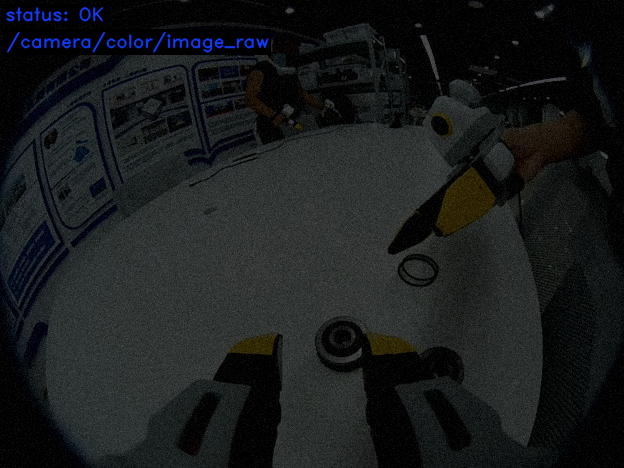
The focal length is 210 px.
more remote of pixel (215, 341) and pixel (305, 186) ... pixel (305, 186)
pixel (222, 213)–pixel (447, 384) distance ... 0.444 meters
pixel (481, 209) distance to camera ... 0.093 meters
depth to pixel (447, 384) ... 0.050 meters
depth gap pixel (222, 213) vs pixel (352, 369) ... 0.272 meters
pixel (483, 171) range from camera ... 0.094 meters
